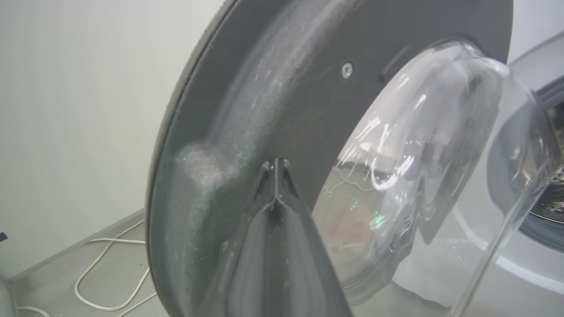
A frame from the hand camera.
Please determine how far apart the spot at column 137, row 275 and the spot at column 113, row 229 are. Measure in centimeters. Approximately 26.4 cm
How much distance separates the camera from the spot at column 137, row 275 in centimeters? Approximately 66.6 cm
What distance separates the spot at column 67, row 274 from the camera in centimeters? Approximately 66.5 cm
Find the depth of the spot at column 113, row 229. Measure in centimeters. Approximately 81.9 cm
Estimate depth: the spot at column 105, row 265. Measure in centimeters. Approximately 70.1 cm
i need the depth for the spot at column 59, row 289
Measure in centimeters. Approximately 61.9 cm
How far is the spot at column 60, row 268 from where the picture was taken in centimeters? Approximately 68.3 cm
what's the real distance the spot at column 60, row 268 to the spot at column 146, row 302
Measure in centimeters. Approximately 37.0 cm
